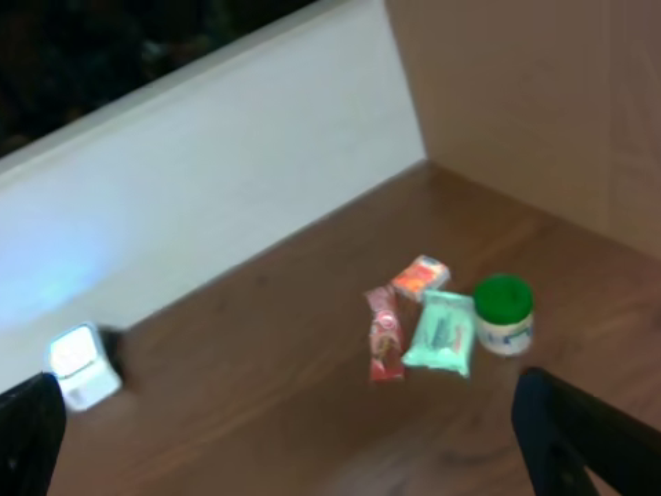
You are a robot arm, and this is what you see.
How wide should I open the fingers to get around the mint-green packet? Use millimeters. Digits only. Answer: 70
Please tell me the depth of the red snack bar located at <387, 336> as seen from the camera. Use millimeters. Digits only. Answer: 638
